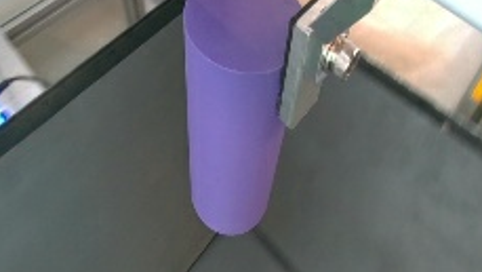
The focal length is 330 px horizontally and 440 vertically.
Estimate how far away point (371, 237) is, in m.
0.374
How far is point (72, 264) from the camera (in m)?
0.348
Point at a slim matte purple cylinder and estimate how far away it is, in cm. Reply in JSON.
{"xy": [236, 22], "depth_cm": 13.9}
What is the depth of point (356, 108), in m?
0.388
